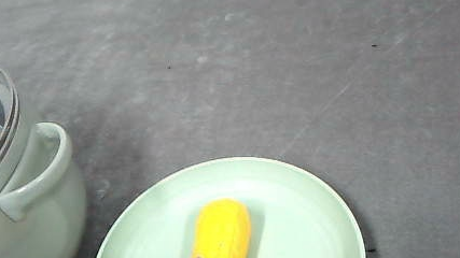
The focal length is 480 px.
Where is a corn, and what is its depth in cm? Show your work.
Location: (223, 224)
Opposite edges: (195, 241), (246, 249)
Size in the image = √((246 − 195)² + (249 − 241)²) = 52 px
True size ≈ 3.8 cm
Distance = focal length × true size ÷ size in the image = 480 × 3.8 ÷ 52 = 35.1 cm
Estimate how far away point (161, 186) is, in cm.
41.7
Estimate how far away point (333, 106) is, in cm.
45.4
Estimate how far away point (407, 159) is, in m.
0.391
